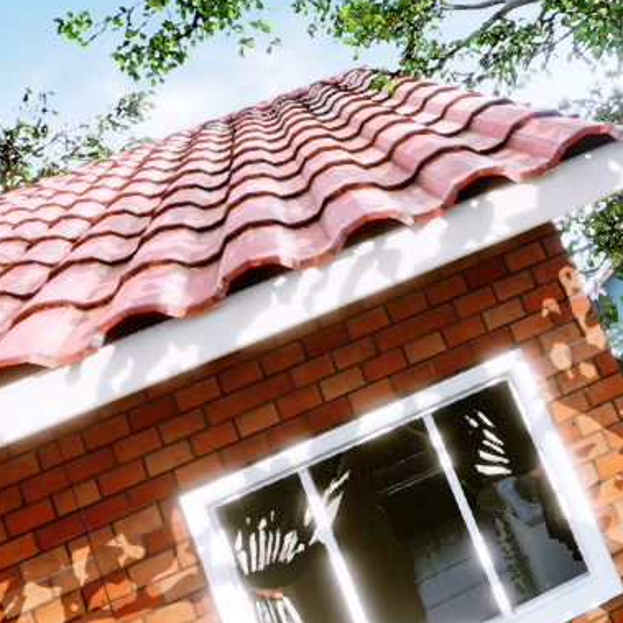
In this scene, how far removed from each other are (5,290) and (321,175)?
1962 millimetres

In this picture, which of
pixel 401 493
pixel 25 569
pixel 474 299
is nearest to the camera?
pixel 474 299

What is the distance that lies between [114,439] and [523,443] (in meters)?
2.28

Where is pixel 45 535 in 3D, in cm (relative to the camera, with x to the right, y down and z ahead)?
(-134, 112, 314)

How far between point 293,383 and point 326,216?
96 cm

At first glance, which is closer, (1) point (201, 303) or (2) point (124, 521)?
(1) point (201, 303)

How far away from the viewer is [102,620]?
10.2 feet

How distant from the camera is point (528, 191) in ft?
7.61

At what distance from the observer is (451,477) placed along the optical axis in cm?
297

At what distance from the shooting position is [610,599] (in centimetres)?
288

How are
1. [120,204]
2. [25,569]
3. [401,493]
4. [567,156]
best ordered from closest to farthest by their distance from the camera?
[567,156] < [25,569] < [120,204] < [401,493]

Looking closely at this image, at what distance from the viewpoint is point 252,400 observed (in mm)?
3055

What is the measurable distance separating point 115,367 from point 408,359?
147cm

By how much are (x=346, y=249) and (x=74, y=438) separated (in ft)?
5.99

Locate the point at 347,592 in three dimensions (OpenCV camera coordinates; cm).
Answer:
(22, 147, 301)

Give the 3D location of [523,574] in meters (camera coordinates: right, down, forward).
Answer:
(1.87, 2.27, 4.71)

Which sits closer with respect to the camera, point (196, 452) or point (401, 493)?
point (196, 452)

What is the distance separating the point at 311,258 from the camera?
237cm

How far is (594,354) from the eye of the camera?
2.89 metres

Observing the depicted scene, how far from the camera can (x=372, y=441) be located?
771 centimetres

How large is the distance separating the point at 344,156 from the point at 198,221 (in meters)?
1.02

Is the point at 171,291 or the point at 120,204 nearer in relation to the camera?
the point at 171,291

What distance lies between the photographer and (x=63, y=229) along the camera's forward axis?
4362 millimetres
